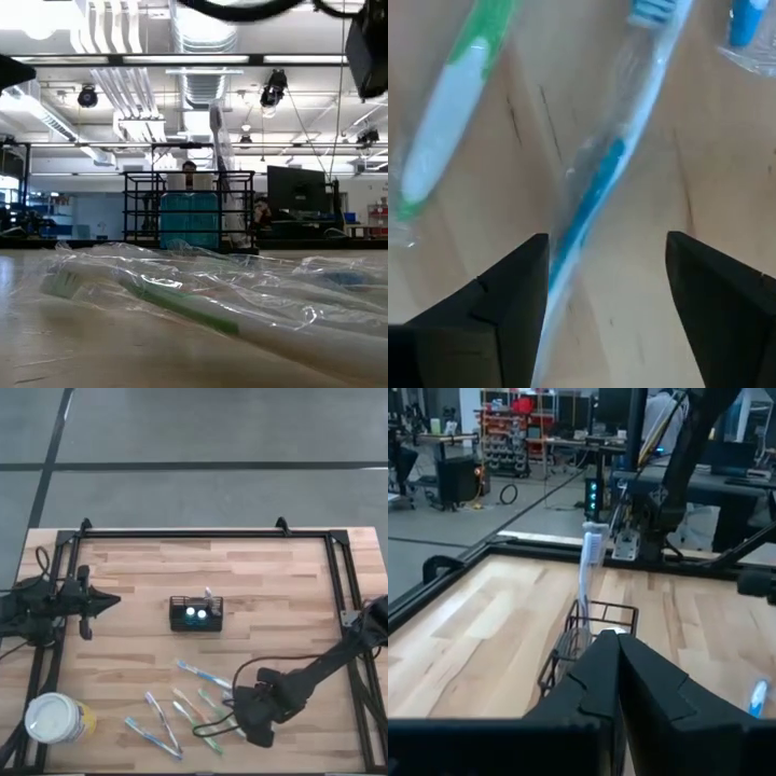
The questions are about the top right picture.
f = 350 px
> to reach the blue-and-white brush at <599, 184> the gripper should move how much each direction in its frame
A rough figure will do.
Getting the fingertips onto the blue-and-white brush at <599, 184> requires moving 0 cm left, 1 cm up and 2 cm forward.
